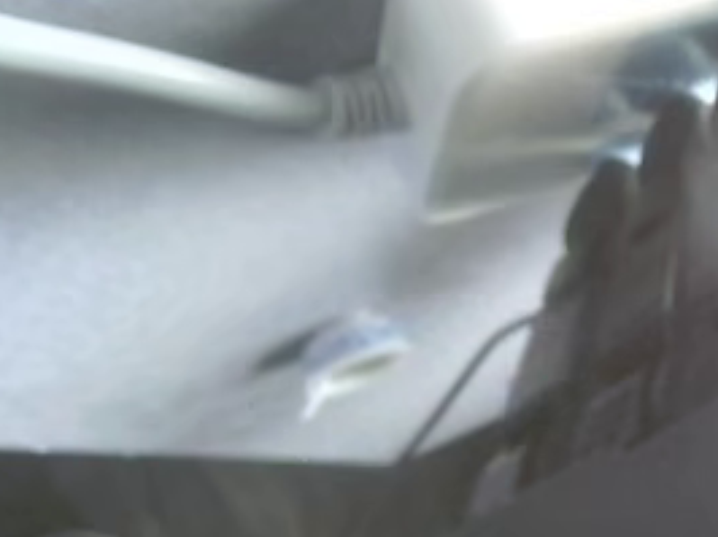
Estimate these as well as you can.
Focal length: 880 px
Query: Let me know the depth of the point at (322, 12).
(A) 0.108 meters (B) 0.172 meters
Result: (B) 0.172 meters
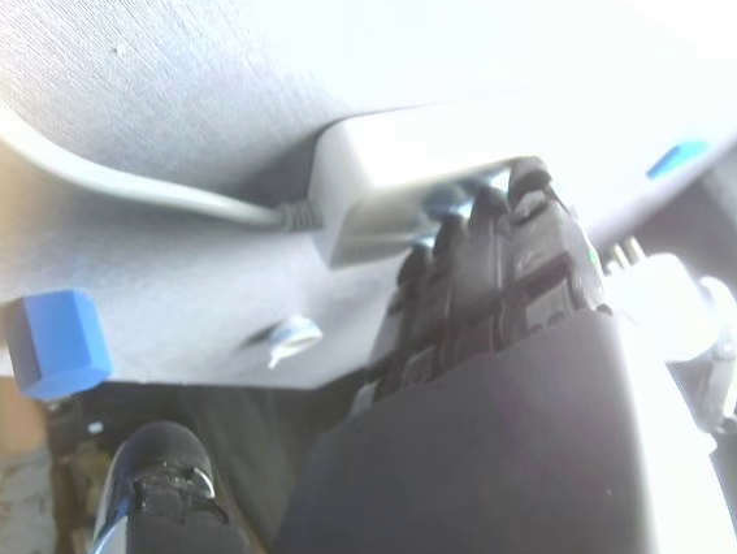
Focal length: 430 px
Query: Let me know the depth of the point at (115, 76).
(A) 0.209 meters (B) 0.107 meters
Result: (B) 0.107 meters
